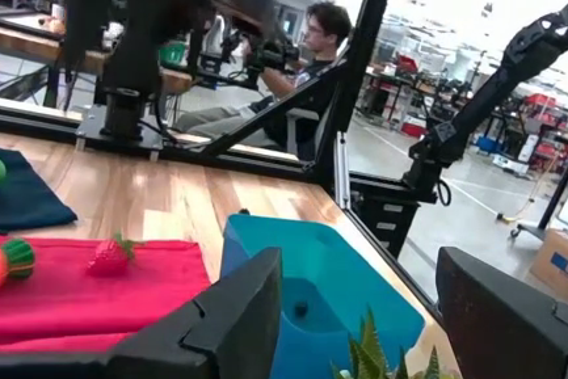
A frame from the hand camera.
In the wrist camera image, pointing straight at the red cloth near [59, 311] requires the gripper to move down.
Compared with the jaws, the red cloth near [59, 311] is off to the left.
Straight-line range from the fingertips to the strawberry: 35.0cm.
